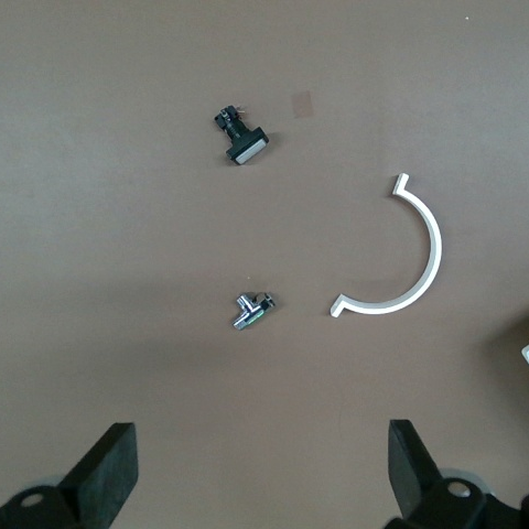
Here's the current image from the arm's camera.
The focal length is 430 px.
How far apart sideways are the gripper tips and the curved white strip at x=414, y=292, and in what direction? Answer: 0.164 metres to the right
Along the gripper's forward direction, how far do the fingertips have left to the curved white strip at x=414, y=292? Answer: 0.375 metres
